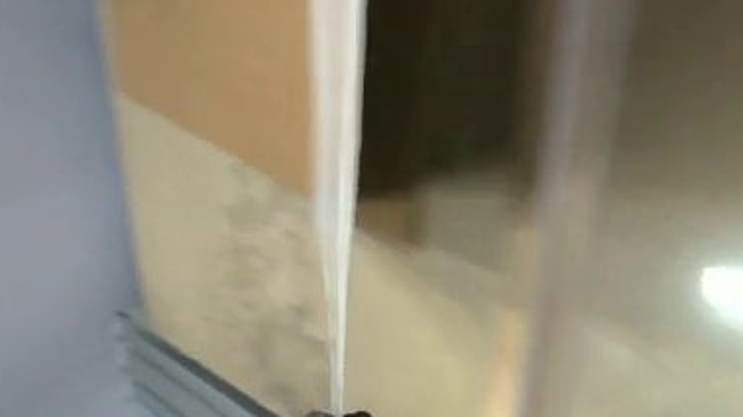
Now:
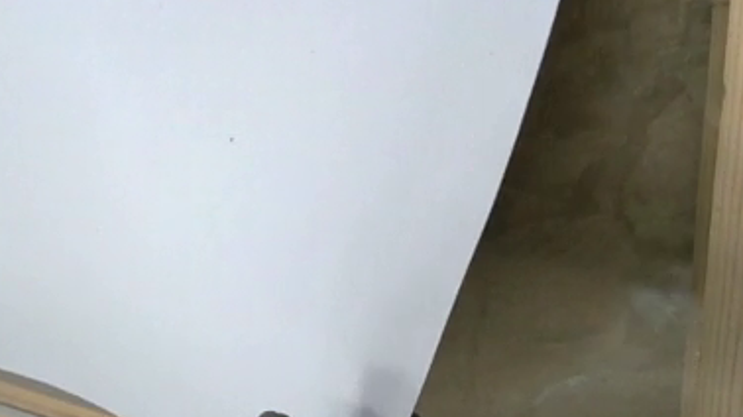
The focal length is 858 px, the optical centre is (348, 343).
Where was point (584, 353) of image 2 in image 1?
out of view
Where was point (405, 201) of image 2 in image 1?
out of view
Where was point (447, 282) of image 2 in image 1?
out of view
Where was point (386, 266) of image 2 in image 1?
out of view
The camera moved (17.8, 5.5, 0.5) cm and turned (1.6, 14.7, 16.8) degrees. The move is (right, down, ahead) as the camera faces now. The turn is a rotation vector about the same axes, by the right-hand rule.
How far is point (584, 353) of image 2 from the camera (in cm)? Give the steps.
Match in image 1: out of view, so can't triangulate
Estimated depth ~ 18.4 cm
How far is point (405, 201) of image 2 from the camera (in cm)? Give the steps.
Match in image 1: out of view, so can't triangulate
Estimated depth ~ 17.9 cm
